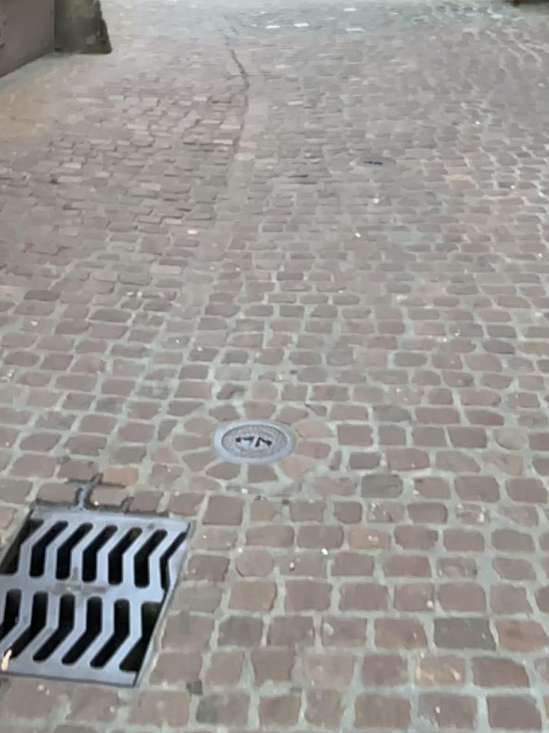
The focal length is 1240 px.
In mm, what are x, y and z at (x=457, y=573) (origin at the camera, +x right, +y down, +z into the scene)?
(375, 421, 2606)

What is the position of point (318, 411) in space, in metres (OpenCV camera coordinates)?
(0.11, 0.12, 3.27)

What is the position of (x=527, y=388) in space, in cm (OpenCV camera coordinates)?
(68, 6, 339)

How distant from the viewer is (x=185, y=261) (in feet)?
13.9

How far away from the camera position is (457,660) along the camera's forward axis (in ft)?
7.73

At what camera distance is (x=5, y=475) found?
297cm

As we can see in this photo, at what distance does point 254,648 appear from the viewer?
2.41m

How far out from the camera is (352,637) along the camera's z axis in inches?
95.6

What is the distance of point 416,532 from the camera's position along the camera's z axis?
2.75 meters

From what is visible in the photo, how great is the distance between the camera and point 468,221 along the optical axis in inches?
183

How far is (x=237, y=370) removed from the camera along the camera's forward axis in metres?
3.49

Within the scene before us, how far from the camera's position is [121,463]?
3037 mm
